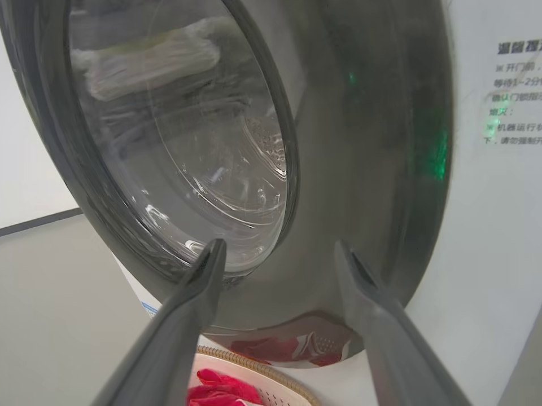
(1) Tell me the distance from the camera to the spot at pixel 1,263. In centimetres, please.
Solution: 103.9 centimeters.
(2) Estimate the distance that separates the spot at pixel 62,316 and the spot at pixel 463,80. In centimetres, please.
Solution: 94.4 centimeters.
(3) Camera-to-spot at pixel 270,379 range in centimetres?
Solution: 35.7 centimeters.
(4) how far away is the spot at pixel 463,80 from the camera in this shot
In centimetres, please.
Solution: 12.2 centimeters.
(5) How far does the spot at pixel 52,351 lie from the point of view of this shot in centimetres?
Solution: 61.9 centimeters.
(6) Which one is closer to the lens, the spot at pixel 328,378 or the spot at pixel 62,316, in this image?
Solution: The spot at pixel 328,378.
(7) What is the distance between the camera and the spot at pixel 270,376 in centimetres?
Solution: 35.9 centimeters.
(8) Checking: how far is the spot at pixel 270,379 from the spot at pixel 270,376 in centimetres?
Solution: 0.3 centimeters.
